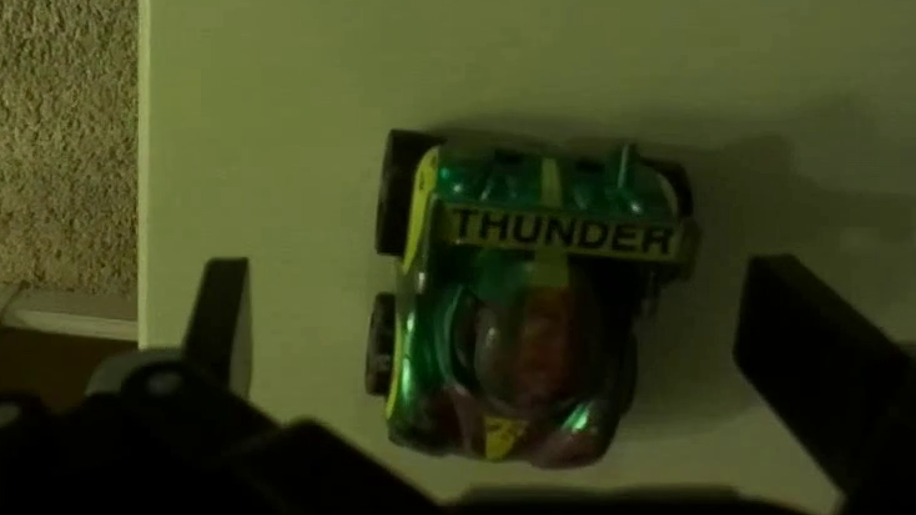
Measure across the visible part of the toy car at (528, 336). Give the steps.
Real size ~ 6.9 cm
Endpoints: (520, 459), (542, 150)
Apparent size = sqrt((542 - 520)**2 + (459 - 150)**2) = 310 px
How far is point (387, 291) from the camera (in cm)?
22.1
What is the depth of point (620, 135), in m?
0.210
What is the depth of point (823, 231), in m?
0.217
